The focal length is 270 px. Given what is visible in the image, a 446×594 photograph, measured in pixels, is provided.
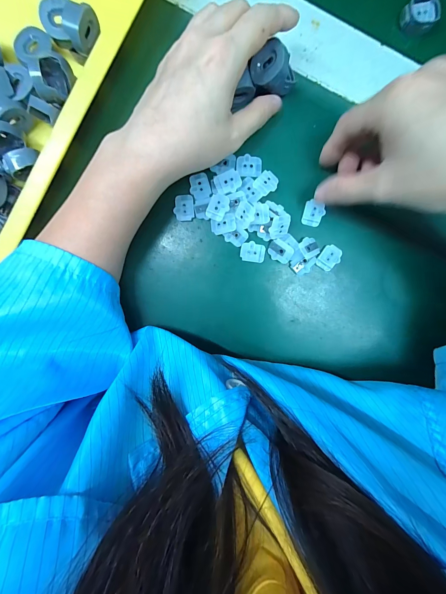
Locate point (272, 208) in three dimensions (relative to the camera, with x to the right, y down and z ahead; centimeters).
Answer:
(4.1, -7.4, 22.2)

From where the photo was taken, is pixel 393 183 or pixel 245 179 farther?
pixel 245 179

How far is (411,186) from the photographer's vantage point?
150 mm

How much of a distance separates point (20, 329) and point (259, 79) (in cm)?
24.6

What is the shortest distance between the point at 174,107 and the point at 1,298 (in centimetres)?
16.4

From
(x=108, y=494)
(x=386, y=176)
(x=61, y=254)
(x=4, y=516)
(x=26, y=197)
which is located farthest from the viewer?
(x=26, y=197)

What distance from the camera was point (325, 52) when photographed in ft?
0.72

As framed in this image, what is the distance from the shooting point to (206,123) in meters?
0.18

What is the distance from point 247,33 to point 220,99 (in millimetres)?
40

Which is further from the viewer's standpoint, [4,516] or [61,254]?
[61,254]

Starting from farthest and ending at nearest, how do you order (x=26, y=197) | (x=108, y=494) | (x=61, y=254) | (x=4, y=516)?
(x=26, y=197), (x=61, y=254), (x=108, y=494), (x=4, y=516)

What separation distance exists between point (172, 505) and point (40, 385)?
0.11 m

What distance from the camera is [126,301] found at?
0.793ft

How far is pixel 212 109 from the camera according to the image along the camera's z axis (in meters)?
0.17

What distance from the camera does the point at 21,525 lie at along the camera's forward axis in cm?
11.2

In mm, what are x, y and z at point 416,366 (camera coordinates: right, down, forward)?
(173, 62, 239)

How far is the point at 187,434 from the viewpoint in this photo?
6.79 inches

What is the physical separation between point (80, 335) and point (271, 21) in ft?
0.81

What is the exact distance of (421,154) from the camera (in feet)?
0.46

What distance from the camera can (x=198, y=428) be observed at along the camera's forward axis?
0.561 feet

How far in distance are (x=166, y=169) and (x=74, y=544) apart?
0.674 feet

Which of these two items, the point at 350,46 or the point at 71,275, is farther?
the point at 350,46

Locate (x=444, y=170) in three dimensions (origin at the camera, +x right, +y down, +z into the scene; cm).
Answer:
(11.3, -6.5, 13.6)
